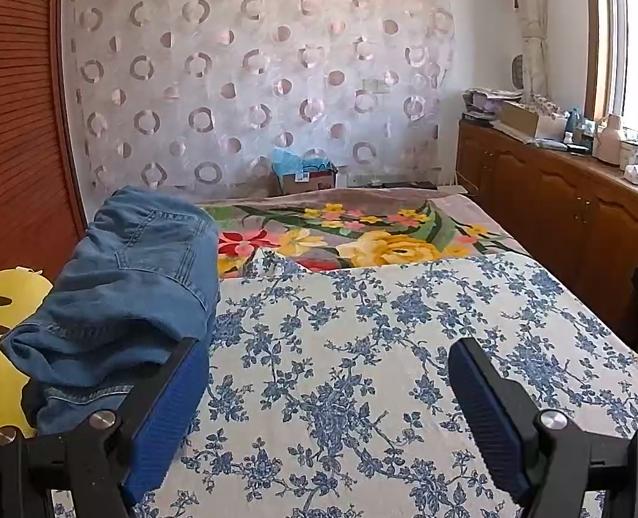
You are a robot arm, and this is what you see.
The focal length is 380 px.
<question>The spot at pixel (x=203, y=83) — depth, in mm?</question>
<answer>1934 millimeters</answer>
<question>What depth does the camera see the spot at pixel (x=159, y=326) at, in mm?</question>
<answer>289 millimeters</answer>
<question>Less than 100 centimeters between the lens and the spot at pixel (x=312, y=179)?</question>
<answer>no</answer>
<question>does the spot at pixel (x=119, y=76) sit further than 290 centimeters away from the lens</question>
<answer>no</answer>
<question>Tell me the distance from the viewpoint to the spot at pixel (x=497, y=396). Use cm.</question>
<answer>8.2 centimeters</answer>
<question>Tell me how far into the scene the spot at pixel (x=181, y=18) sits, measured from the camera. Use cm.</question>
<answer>172.0 centimeters</answer>
